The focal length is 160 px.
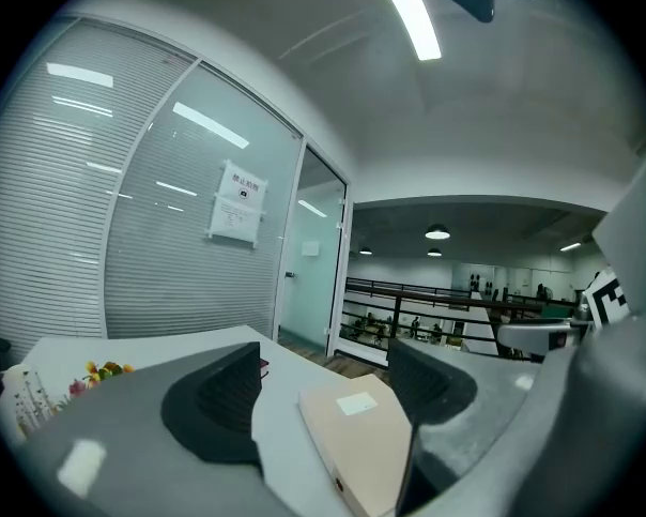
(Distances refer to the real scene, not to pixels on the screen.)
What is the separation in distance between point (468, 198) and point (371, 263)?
4971 millimetres

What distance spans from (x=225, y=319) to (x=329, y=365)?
1331 mm

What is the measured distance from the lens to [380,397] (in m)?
0.306

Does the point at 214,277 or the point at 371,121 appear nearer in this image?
the point at 214,277

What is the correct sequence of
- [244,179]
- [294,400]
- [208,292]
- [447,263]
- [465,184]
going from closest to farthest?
1. [294,400]
2. [208,292]
3. [244,179]
4. [465,184]
5. [447,263]

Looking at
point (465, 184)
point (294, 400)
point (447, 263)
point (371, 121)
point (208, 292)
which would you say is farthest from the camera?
point (447, 263)

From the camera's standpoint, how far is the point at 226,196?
0.847m

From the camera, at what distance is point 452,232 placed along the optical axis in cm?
446.4

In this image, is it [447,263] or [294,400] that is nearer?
[294,400]

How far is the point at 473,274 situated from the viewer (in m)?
4.805

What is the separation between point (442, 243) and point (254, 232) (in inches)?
236.21

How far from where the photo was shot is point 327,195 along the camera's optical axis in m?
2.135

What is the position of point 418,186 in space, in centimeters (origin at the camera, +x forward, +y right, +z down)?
(167.4, 113.4, -86.3)

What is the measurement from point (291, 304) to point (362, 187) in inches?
75.46

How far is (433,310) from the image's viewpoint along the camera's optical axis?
17.168 ft

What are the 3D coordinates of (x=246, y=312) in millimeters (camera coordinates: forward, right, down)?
(1008, -520, 361)

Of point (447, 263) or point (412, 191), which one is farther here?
point (447, 263)

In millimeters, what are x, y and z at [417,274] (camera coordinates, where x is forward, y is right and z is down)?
(5442, 3495, 579)

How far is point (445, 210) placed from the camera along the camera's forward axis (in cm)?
346.2

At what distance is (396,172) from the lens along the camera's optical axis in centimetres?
184.8

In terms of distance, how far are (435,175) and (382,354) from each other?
228.3 centimetres

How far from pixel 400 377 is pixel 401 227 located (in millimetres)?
5650

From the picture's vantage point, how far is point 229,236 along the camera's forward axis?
2.916 feet
